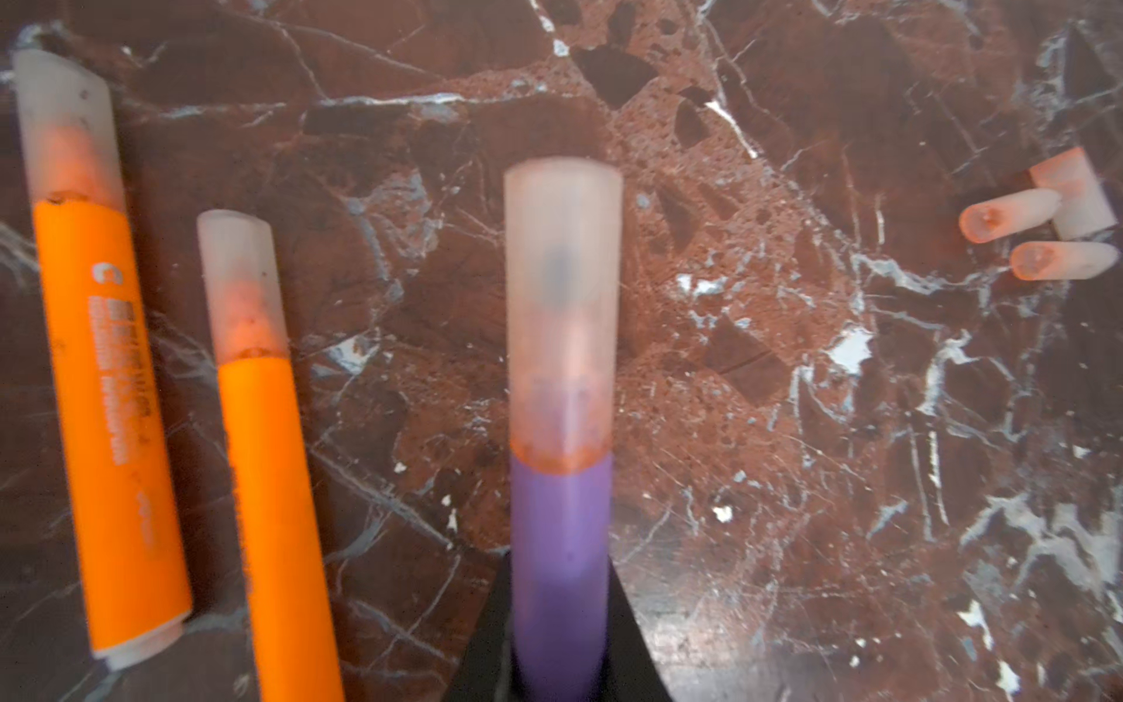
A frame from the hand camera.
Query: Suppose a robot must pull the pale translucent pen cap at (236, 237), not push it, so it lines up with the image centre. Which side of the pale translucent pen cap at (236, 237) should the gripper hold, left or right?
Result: right
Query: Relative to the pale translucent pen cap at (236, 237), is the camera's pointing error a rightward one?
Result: yes
